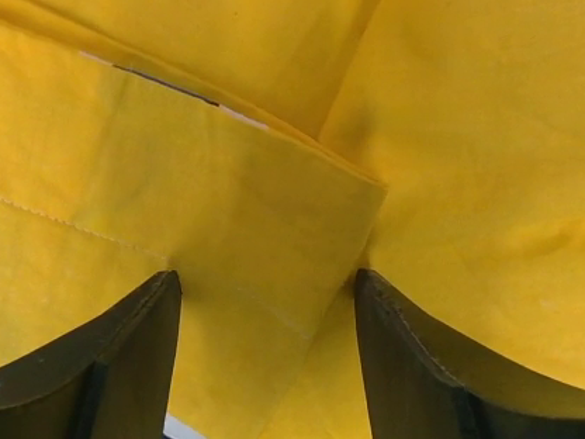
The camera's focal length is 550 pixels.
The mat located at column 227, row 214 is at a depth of 14 centimeters.
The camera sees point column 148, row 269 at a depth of 14 centimeters.
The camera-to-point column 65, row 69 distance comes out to 13 centimeters.
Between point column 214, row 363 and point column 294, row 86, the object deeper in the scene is point column 214, row 363.
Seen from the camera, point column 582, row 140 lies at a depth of 13 centimeters.
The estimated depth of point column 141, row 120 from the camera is 13 centimeters.
